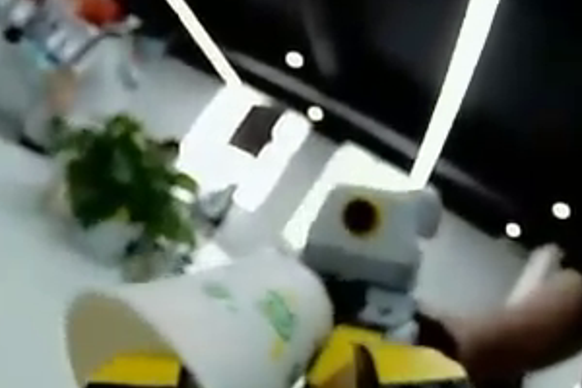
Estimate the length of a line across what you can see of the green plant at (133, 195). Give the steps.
True size ~ 30.8 cm
Endpoints: (114, 118), (147, 249)
Apparent size = sqrt((147 - 114)**2 + (249 - 118)**2) = 135 px
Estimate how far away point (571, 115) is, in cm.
268.6
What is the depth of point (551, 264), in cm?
408.3
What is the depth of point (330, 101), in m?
5.104
